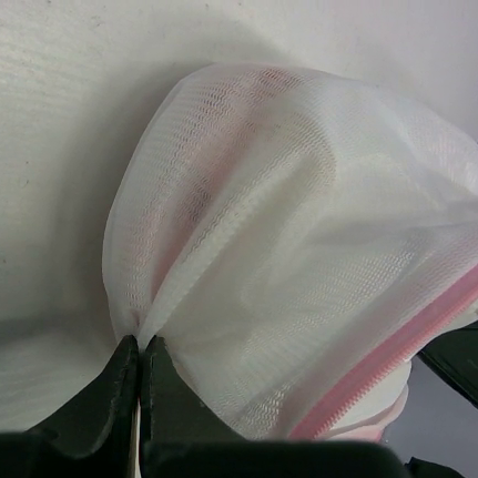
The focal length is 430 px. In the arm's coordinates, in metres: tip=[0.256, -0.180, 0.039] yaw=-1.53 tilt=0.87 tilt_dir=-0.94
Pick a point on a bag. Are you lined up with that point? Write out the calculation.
Bag: at (302, 230)
Going straight down, the gripper lands at: (150, 341)
Offset right in the picture ≈ 0.044 m
Offset up in the picture ≈ 0.037 m
Picture right, in the arm's axes = (cos(yaw), sin(yaw)) = (cos(-1.53), sin(-1.53)) = (0.041, -0.999)
Picture up, in the arm's axes = (-sin(yaw), cos(yaw)) = (0.999, 0.041)
Move = offset right × picture right + offset up × picture up = 0.044 × (0.041, -0.999) + 0.037 × (0.999, 0.041) = (0.039, -0.042) m
Goal = tip + move = (0.256, -0.180) + (0.039, -0.042) = (0.295, -0.222) m
Distance to move = √(0.039² + (-0.042)²) = 0.057 m
Lined up (within 0.02 m)? 0.057 ≥ 0.02, so no
